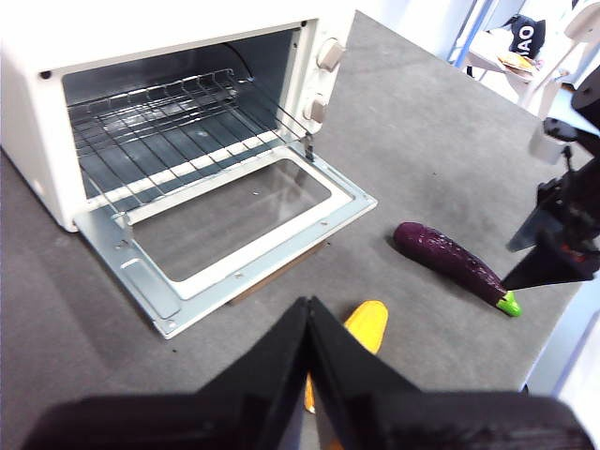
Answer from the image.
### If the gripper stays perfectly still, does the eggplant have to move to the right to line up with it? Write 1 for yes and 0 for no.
0

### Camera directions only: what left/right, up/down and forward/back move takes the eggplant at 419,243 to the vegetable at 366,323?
3.1 in left, 2.9 in down and 4.1 in back

